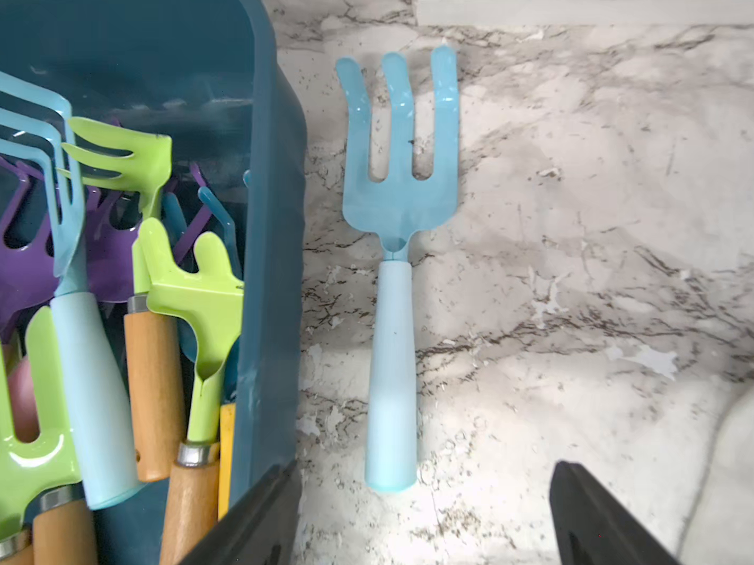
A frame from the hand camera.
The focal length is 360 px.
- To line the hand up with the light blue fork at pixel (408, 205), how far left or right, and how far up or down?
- Left: 0.2 in, then up: 1.5 in.
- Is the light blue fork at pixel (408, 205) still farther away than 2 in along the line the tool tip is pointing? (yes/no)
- Yes.
